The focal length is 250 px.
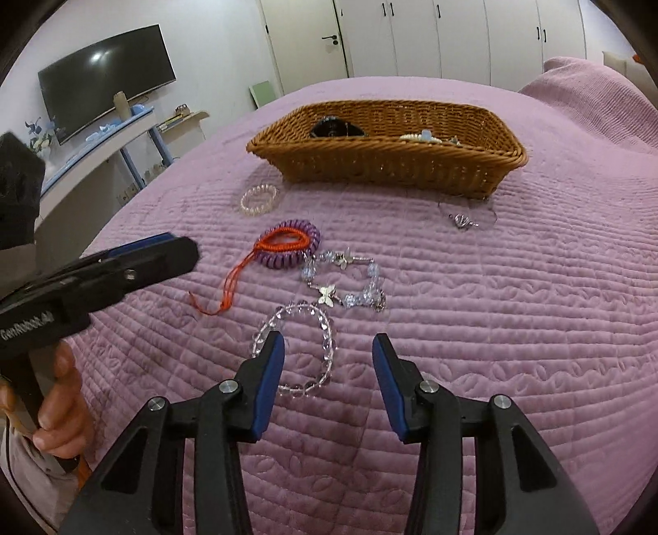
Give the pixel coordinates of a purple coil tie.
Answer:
(314, 239)

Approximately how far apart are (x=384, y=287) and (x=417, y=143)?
0.12 meters

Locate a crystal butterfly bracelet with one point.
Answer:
(346, 280)

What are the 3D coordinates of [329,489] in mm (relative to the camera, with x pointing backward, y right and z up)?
(-90, 1, -104)

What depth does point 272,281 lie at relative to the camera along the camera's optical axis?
0.609 feet

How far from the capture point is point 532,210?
0.20 meters

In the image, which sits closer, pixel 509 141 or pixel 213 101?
pixel 509 141

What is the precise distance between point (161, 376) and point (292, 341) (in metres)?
0.10

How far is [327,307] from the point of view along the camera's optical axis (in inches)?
6.45

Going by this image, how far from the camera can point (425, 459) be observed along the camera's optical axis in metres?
0.05

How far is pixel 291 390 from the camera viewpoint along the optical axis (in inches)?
5.13

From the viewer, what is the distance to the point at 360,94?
0.64 meters

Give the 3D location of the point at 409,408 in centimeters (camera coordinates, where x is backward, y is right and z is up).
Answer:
(-6.6, 2.5, -4.1)

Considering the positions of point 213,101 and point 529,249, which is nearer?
point 529,249

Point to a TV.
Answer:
(107, 99)

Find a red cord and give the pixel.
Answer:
(273, 247)

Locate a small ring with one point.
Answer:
(463, 220)

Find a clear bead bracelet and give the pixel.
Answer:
(258,198)

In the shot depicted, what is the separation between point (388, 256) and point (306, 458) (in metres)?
0.14

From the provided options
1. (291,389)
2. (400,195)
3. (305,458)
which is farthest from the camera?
(400,195)

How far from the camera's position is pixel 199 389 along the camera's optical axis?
0.14 meters

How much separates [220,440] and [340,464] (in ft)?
0.25

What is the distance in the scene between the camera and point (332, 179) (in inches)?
10.47
